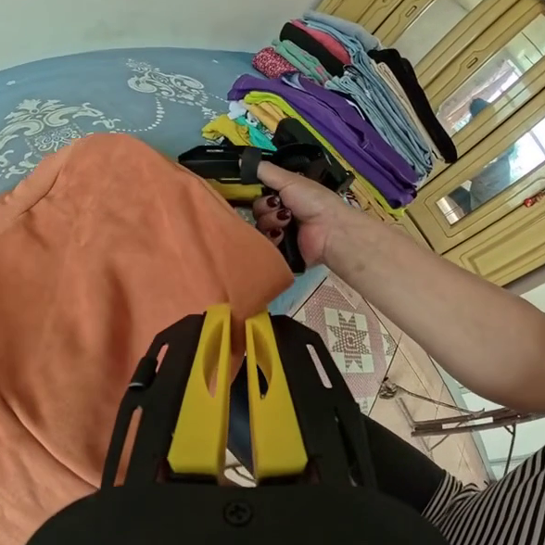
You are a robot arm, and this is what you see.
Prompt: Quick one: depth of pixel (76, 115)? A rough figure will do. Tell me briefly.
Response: It's roughly 441mm from the lens.

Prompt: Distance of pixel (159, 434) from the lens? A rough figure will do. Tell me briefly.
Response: Its depth is about 58mm.

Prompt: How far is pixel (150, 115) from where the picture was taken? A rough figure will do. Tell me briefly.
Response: Maybe 556mm.

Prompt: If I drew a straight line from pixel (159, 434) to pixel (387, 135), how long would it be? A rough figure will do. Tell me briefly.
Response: Roughly 903mm.

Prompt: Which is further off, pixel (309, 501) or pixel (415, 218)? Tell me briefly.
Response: Pixel (415, 218), it's more distant.

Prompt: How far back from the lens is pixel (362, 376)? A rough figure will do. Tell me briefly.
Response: It's 1380mm away.

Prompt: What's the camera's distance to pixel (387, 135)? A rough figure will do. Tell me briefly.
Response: Pixel (387, 135) sits about 722mm away.

